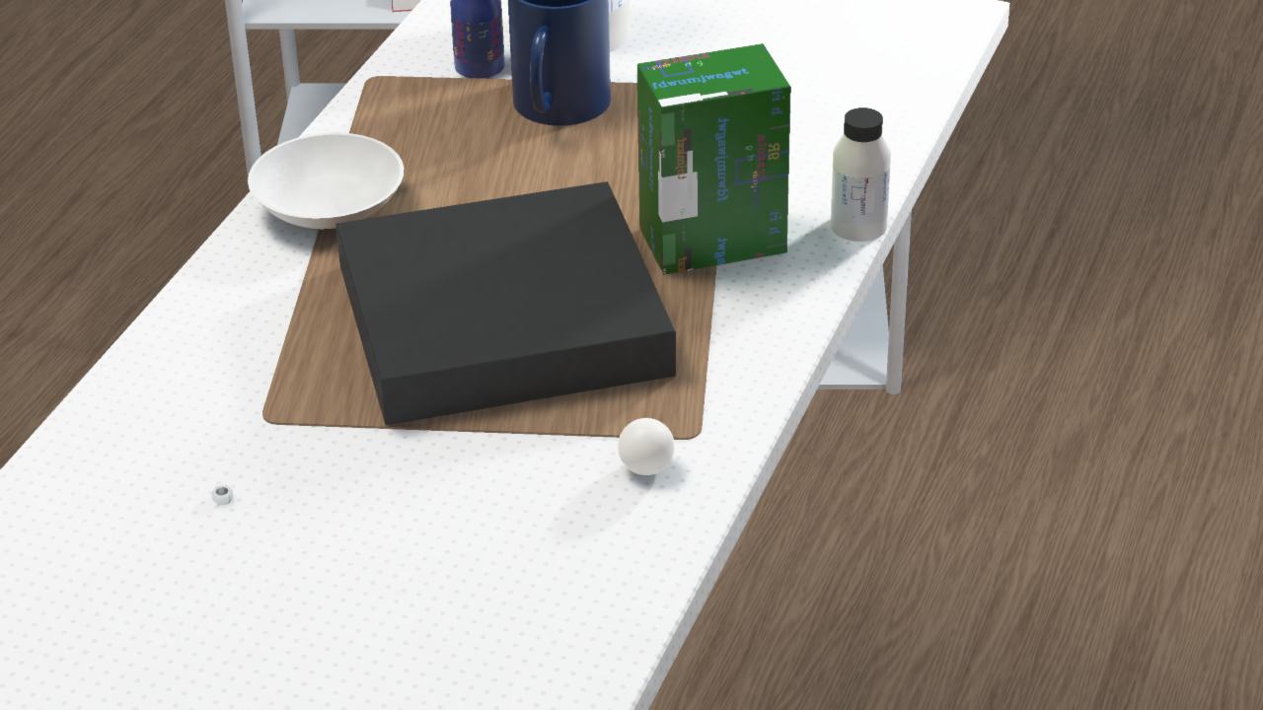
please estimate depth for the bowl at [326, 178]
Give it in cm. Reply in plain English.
208 centimetres from the camera.
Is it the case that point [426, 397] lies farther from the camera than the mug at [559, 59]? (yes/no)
No.
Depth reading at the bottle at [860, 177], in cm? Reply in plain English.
That's 198 centimetres.
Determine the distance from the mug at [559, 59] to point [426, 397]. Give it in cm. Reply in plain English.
40 centimetres
